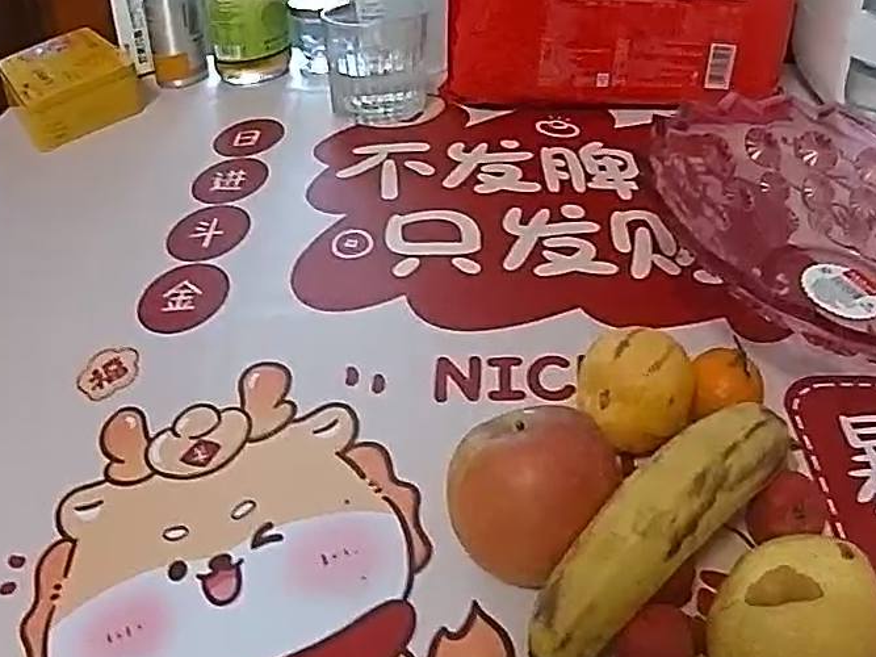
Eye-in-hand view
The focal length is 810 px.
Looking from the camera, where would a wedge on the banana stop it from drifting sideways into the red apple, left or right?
left
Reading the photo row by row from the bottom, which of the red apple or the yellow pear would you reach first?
the yellow pear
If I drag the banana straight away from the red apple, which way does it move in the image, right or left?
right
